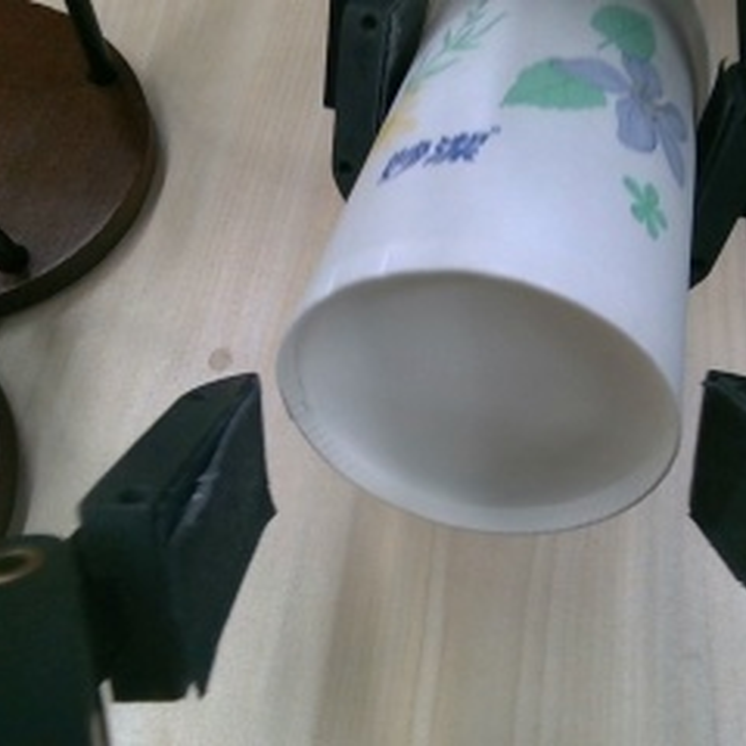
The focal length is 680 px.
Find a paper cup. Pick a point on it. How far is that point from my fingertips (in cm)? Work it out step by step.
Where the fingertips would meet: at (474, 418), depth ~ 11.4 cm
Paper cup: at (483, 349), depth ~ 8.1 cm
Forward = object depth - fingertip depth = 8.1 - 11.4 = -3.3 cm
Right of the fingertips ~ -0.2 cm
Down from the fingertips ~ -1.0 cm
Total distance = sqrt(forward**2 + right**2 + down**2) = sqrt((-3.3)**2 + (-0.2)**2 + (-1.0)**2) = 3.5 cm
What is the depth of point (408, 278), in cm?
7.5
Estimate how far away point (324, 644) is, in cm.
15.7
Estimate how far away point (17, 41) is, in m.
0.20
